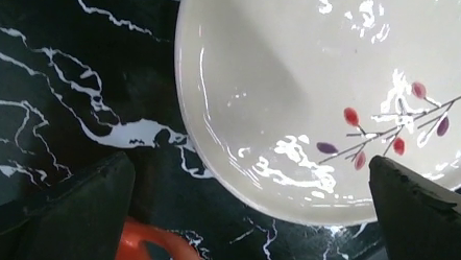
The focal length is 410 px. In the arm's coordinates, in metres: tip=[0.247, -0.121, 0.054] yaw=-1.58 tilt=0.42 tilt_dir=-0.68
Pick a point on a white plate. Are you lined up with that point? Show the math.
White plate: at (380, 5)
Where the gripper would land: (232, 115)
Offset right in the image ≈ 0.065 m
Offset up in the image ≈ 0.044 m
Image right, in the arm's axes = (cos(yaw), sin(yaw)) = (cos(-1.58), sin(-1.58)) = (-0.009, -1.000)
Image up, in the arm's axes = (-sin(yaw), cos(yaw)) = (1.000, -0.009)
Move = offset right × image right + offset up × image up = 0.065 × (-0.009, -1.000) + 0.044 × (1.000, -0.009) = (0.043, -0.065) m
Goal = tip + move = (0.247, -0.121) + (0.043, -0.065) = (0.290, -0.186) m
Distance to move = √(0.043² + (-0.065)²) = 0.078 m
Lined up (within 0.02 m)? 0.078 ≥ 0.02, so no
